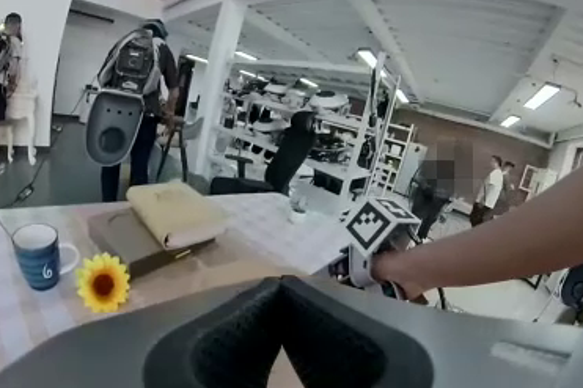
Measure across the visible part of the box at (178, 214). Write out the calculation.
Actual span ≈ 18.2 cm
Endpoints: (140, 220), (220, 208)
Apparent span = sqrt((220 - 140)^2 + (220 - 208)^2) = 81 px
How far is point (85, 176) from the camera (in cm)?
224.0
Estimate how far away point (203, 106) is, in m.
2.94
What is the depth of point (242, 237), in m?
0.64
